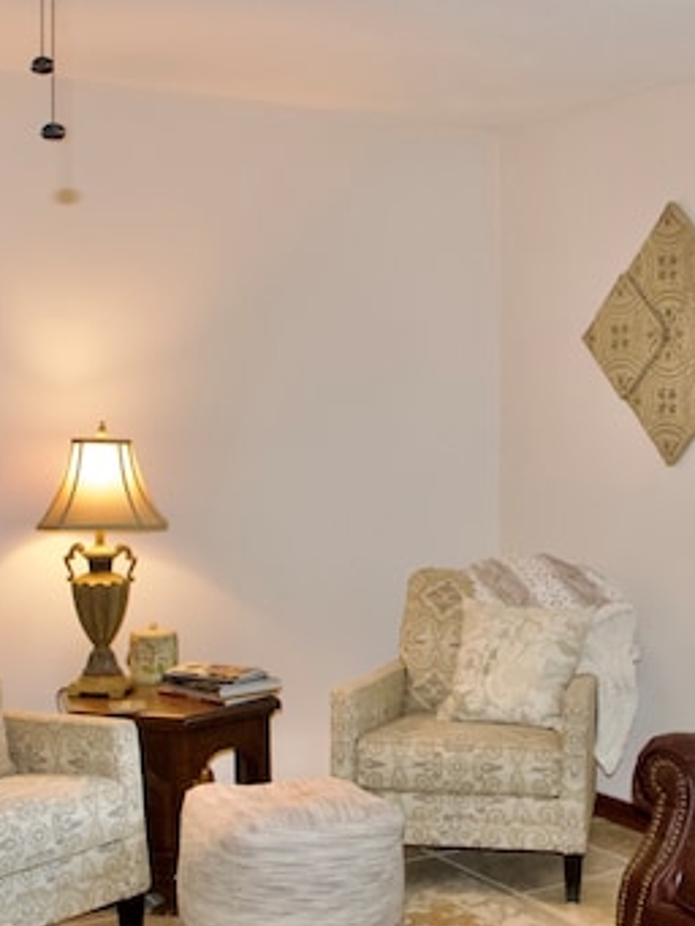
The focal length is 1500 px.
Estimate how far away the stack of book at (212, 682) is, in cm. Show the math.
Endpoints: (159, 679), (281, 689)
Real span ≈ 35.6 cm
Apparent span = √((281 − 159)² + (689 − 679)²) = 122 px
Depth = focal length × real span / apparent span = 1500 × 35.6 / 122 = 437.7 cm
